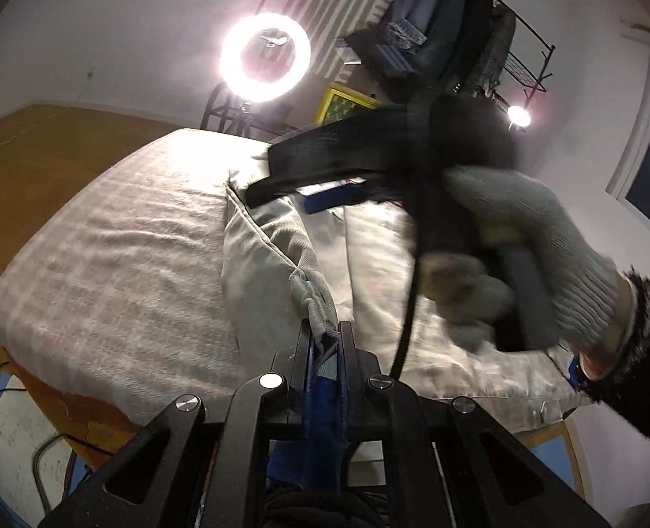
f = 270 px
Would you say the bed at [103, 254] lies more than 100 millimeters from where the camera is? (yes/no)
yes
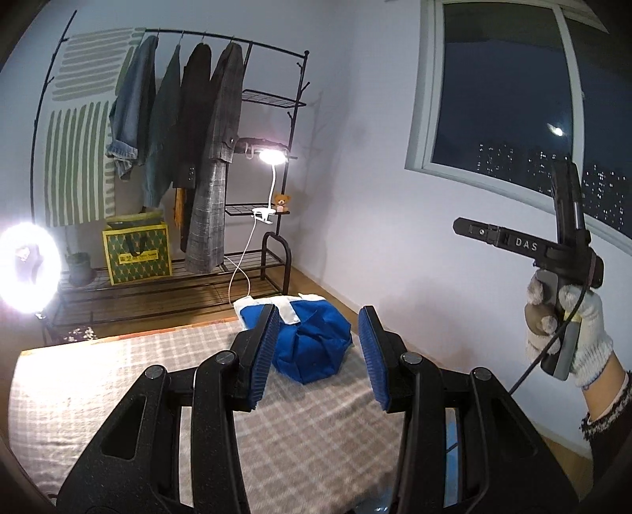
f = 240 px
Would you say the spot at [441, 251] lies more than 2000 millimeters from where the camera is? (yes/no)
no
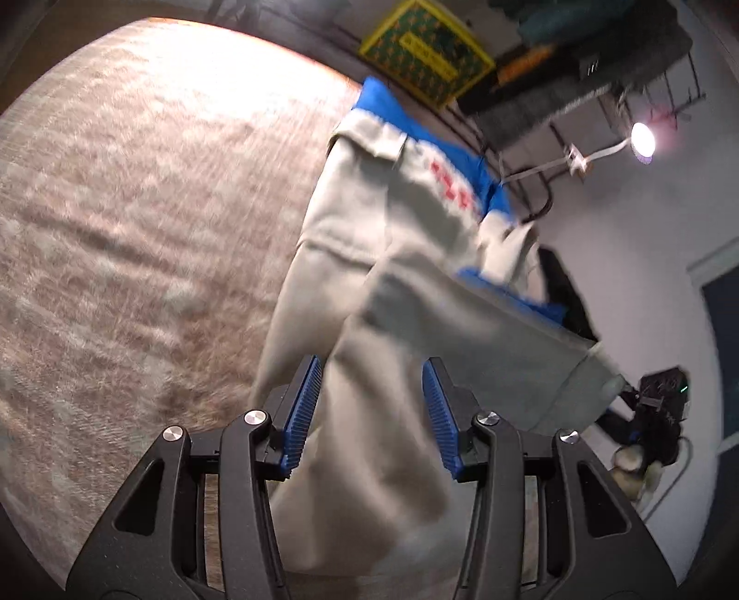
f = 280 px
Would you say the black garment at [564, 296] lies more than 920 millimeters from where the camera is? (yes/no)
no
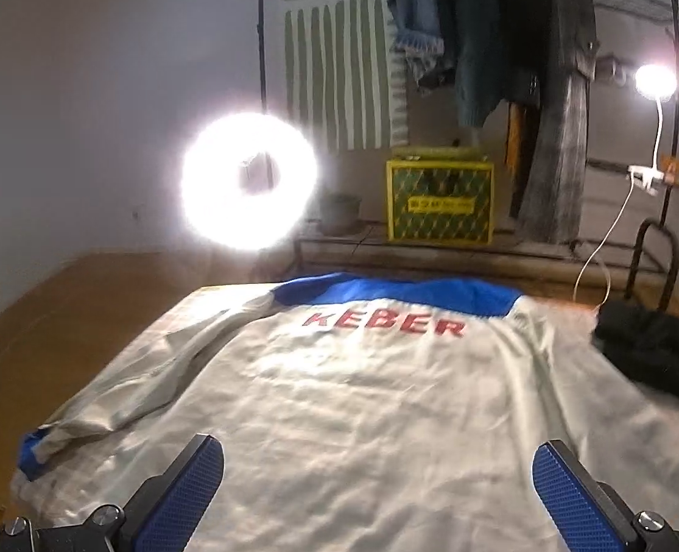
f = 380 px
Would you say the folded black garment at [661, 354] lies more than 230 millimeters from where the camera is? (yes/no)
yes
